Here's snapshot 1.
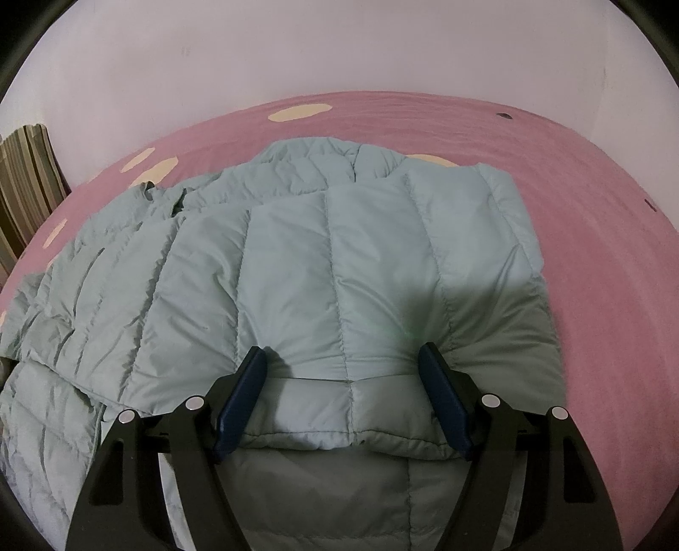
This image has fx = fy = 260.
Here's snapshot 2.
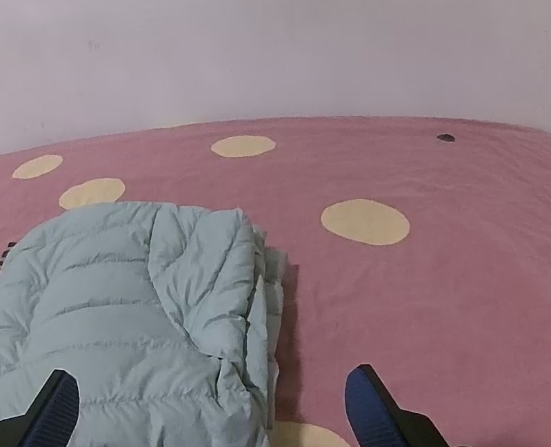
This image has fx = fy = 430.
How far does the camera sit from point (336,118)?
85.3 cm

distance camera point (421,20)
82.3 cm

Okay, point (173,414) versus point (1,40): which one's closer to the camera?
point (173,414)

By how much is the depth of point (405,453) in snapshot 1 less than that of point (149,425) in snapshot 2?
11.9 cm

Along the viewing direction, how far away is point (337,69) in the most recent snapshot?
87.3 cm

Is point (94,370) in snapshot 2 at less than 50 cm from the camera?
yes

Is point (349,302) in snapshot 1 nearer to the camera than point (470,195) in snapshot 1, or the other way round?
point (349,302) in snapshot 1

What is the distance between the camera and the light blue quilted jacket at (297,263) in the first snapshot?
13.6 cm

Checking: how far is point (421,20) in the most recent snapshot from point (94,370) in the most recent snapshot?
91.1 cm

